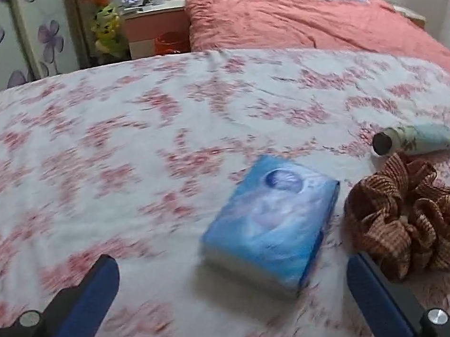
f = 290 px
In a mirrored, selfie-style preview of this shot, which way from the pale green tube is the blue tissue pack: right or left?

right

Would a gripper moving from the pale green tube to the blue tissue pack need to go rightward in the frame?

no

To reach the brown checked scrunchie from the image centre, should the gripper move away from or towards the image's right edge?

towards

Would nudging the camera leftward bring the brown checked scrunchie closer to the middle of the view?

no

